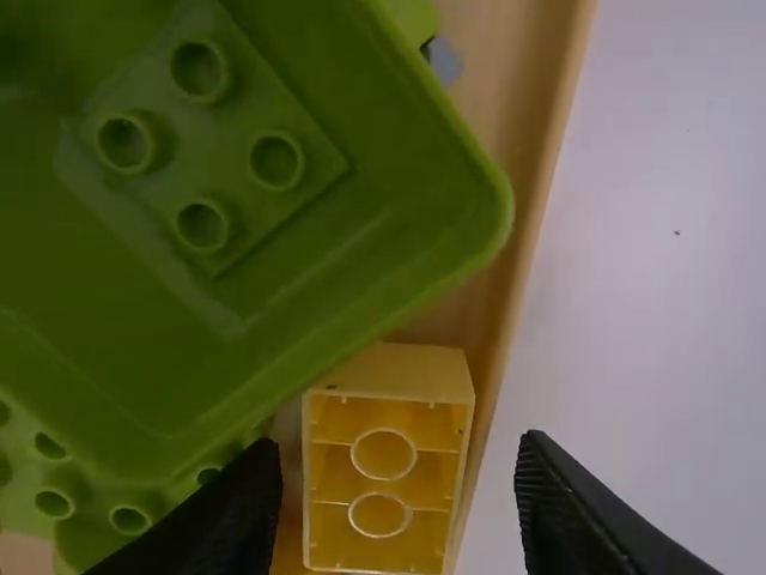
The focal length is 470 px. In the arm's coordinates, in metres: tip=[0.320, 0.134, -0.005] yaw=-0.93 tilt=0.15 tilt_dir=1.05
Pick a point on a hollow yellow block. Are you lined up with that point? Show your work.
Hollow yellow block: pixel (389, 375)
Spot straight below the gripper: (395, 461)
Gap right in the picture ~ -0.001 m
Gap up in the picture ~ 0.018 m
Picture right, in the arm's axes = (cos(yaw), sin(yaw)) = (cos(-0.93), sin(-0.93)) = (0.598, -0.802)
Picture up, in the arm's axes = (-sin(yaw), cos(yaw)) = (0.802, 0.598)
Move = gap right * picture right + gap up * picture up = -0.001 * (0.598, -0.802) + 0.018 * (0.802, 0.598) = (0.014, 0.012) m
Goal = tip + move = (0.320, 0.134) + (0.014, 0.012) = (0.334, 0.146) m
Distance to move = sqrt(0.014**2 + 0.012**2) = 0.018 m
Lined up (within 0.02 m)? 0.018 < 0.02, so yes
